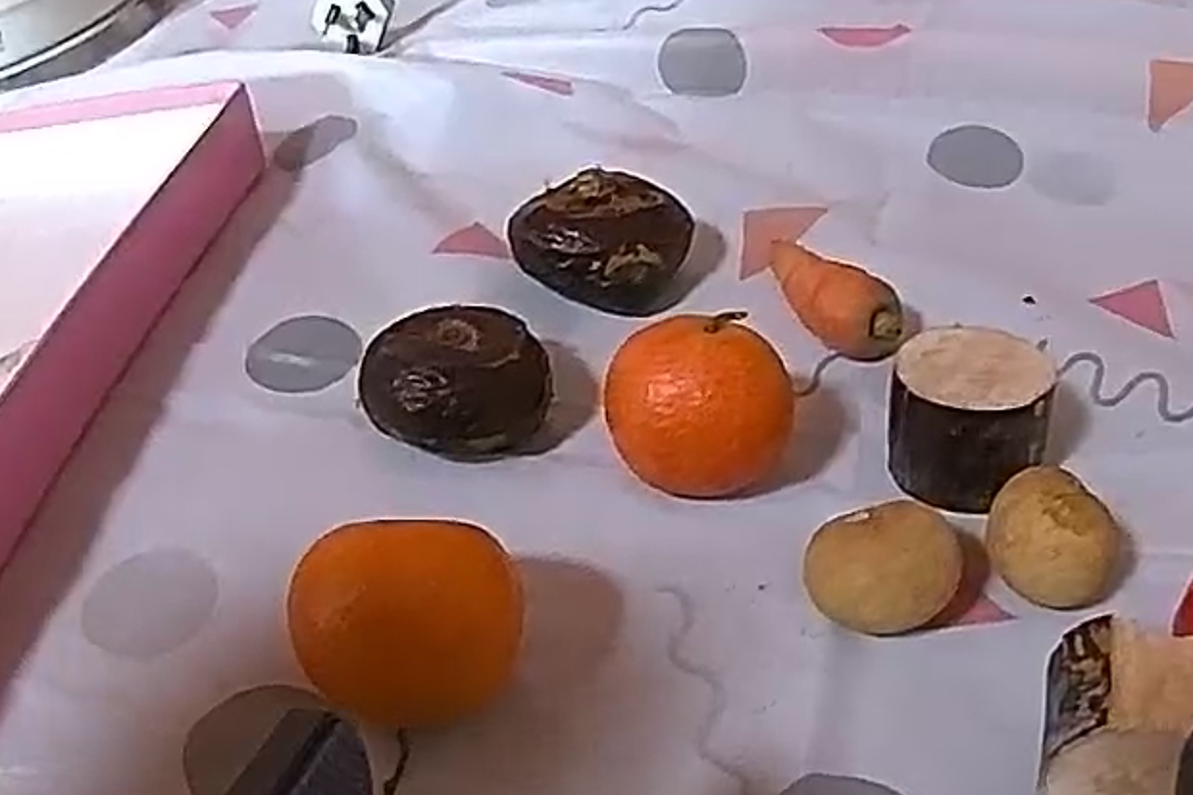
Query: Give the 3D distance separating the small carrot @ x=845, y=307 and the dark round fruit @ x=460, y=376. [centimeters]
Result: 9.4 cm
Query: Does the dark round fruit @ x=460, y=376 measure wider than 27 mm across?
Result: Yes
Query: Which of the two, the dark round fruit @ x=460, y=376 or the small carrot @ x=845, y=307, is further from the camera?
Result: The small carrot
